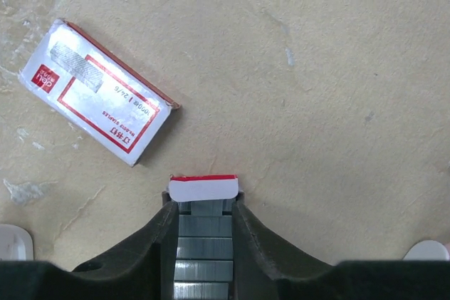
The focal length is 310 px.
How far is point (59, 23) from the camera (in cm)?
14.2
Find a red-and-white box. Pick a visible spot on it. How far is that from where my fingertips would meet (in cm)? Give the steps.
Where the fingertips would meet: at (204, 207), depth ~ 15.0 cm
Red-and-white box: at (72, 74), depth ~ 14.6 cm
Ahead = object depth - fingertip depth = 14.6 - 15.0 = -0.4 cm
Right of the fingertips ~ -6.2 cm
Down from the fingertips ~ -6.3 cm
Straight-line distance = sqrt(ahead**2 + right**2 + down**2) = sqrt((-0.4)**2 + (-6.2)**2 + (-6.3)**2) = 8.8 cm
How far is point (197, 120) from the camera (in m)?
0.164
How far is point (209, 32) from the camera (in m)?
0.157
